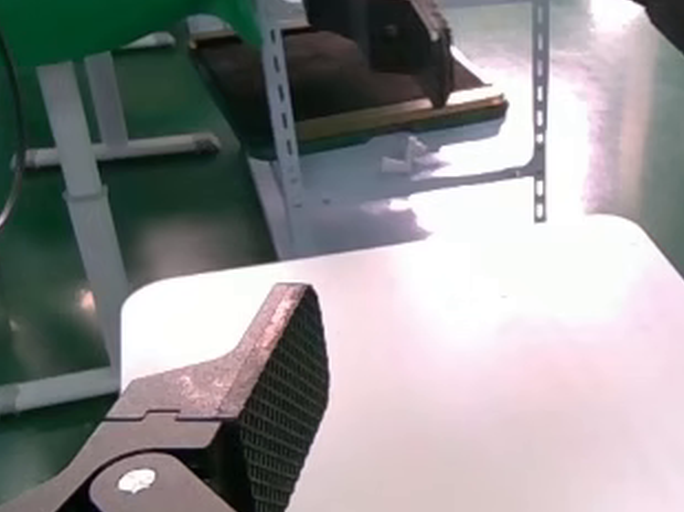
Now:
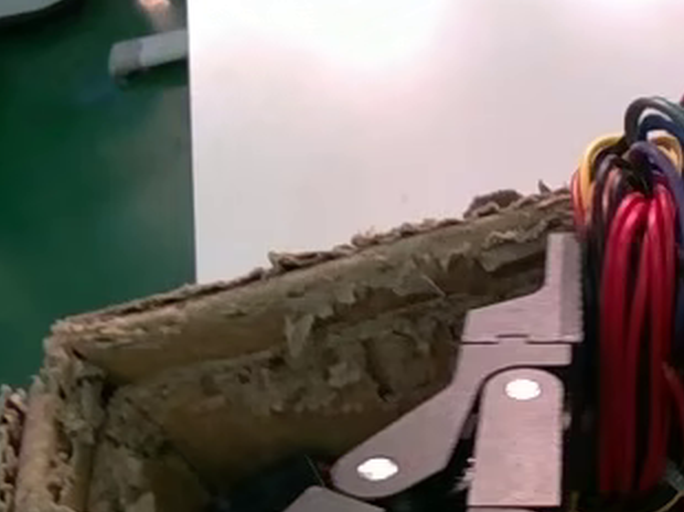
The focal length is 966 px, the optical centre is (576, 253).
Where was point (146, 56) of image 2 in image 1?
[22, 401]
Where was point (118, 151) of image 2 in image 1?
out of view
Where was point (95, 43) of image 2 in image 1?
out of view
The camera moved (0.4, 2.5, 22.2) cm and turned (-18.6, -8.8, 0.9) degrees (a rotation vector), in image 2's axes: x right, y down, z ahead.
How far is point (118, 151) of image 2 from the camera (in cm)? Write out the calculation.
Match in image 1: out of view, so can't triangulate
Depth: about 147.4 cm
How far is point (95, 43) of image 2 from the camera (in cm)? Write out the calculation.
Match in image 1: out of view, so can't triangulate
Depth: about 164.5 cm
